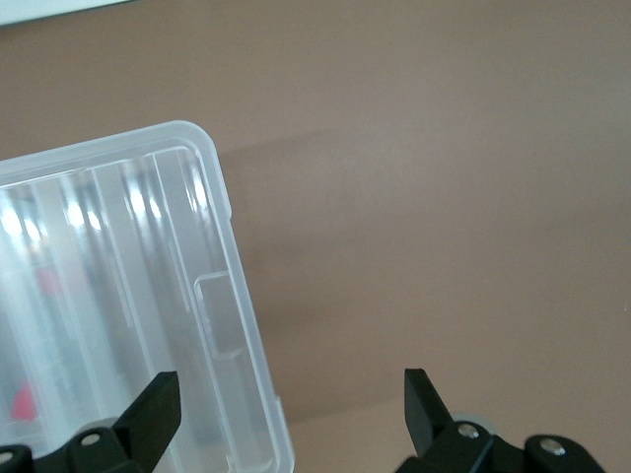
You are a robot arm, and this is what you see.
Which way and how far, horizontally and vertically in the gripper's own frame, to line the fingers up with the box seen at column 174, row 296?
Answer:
Left by 0.179 m, down by 0.058 m
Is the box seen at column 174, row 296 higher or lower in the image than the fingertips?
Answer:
Higher
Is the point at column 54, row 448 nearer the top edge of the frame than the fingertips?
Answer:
No
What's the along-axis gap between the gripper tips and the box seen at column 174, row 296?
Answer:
0.343 m
